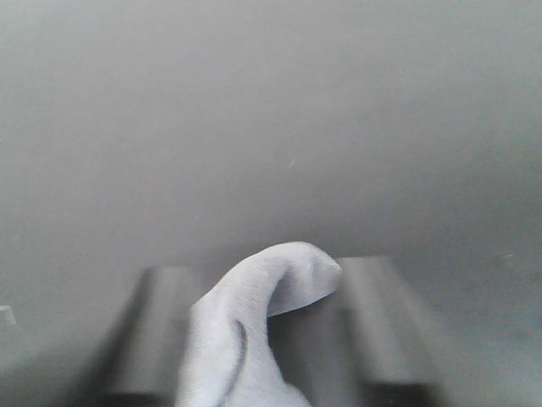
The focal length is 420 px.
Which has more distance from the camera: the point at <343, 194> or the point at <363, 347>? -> The point at <343, 194>.
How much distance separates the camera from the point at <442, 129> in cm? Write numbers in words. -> Forty-one centimetres.
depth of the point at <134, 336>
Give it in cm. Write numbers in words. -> Eight centimetres.
